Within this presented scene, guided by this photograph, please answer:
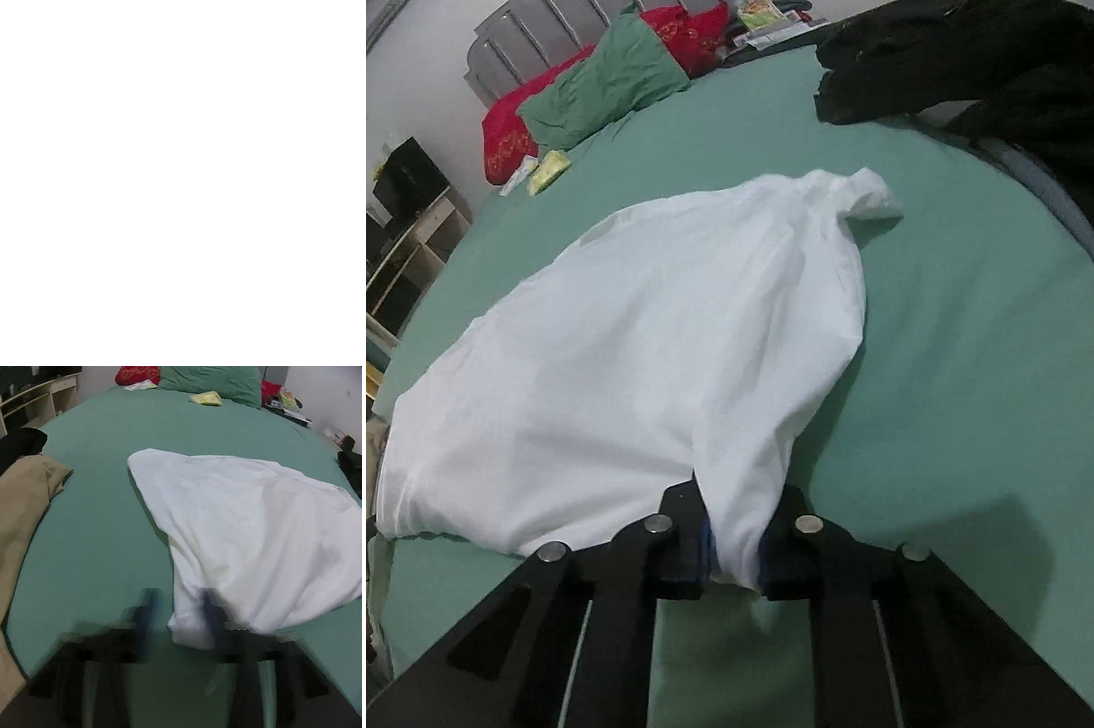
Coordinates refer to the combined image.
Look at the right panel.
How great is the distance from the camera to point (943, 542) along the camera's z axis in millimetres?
85

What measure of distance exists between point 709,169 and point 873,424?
0.910 feet

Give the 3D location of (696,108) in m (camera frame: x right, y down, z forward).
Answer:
(-0.061, -0.452, 0.487)

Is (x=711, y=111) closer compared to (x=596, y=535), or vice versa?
(x=596, y=535)

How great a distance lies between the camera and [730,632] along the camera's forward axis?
0.314ft

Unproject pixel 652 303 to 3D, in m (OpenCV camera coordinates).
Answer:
(-0.039, -0.031, 0.170)

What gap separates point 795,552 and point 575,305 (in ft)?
0.563

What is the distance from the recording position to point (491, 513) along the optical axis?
13.3 cm

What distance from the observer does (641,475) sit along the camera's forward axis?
12.9cm

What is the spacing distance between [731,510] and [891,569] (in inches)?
1.79

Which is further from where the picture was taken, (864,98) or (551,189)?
(551,189)

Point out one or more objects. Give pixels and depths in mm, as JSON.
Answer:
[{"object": "white garment", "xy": [633, 347], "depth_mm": 158}]

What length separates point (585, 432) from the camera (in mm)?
137

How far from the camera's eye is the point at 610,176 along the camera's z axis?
0.412 m

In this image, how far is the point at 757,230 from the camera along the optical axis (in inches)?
6.63

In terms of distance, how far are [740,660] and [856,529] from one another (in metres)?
0.064

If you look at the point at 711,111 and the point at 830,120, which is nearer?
the point at 830,120

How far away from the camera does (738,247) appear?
16.8 centimetres
